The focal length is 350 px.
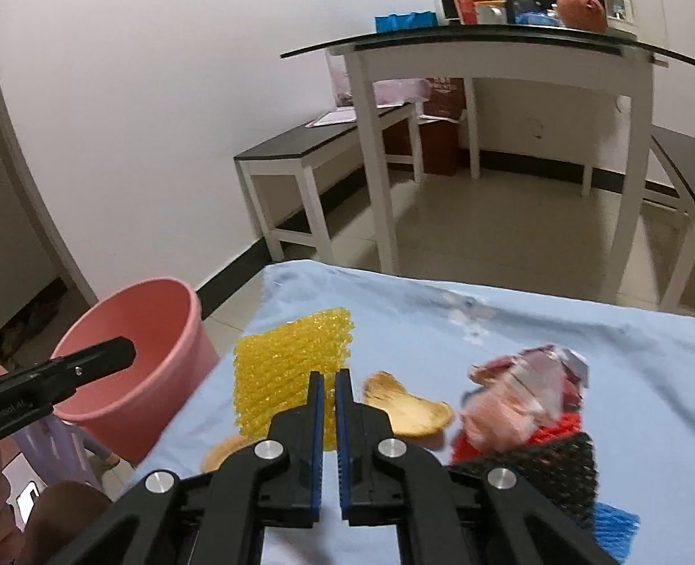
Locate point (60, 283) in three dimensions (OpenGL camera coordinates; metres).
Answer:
(-1.726, 0.008, -1.602)

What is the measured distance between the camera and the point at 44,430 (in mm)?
443

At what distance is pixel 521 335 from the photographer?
0.272 metres

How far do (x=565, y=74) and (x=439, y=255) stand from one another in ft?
2.690

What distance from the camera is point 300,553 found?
0.173 m

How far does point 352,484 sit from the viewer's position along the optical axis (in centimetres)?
6.9

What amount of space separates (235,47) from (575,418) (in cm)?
133.6

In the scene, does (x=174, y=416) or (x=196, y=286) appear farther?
(x=196, y=286)

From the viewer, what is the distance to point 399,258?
125.7cm

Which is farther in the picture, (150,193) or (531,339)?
(150,193)

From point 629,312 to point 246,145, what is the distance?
1.225 m

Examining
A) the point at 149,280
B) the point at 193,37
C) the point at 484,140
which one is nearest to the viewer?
the point at 149,280

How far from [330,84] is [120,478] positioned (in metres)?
1.714

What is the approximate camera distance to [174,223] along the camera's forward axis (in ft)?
3.276

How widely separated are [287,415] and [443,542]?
0.196 feet

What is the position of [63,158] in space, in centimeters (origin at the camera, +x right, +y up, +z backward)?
(-72.5, 33.1, -64.5)

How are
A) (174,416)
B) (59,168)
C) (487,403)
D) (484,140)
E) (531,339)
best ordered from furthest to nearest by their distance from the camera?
(484,140), (59,168), (174,416), (531,339), (487,403)

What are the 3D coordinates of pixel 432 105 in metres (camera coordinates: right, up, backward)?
(0.432, 0.886, -1.575)

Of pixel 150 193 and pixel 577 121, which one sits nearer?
pixel 150 193

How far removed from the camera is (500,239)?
1.240 meters

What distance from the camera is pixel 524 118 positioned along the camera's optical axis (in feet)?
4.894

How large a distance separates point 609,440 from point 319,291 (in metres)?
0.300

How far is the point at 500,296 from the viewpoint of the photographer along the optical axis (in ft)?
0.980
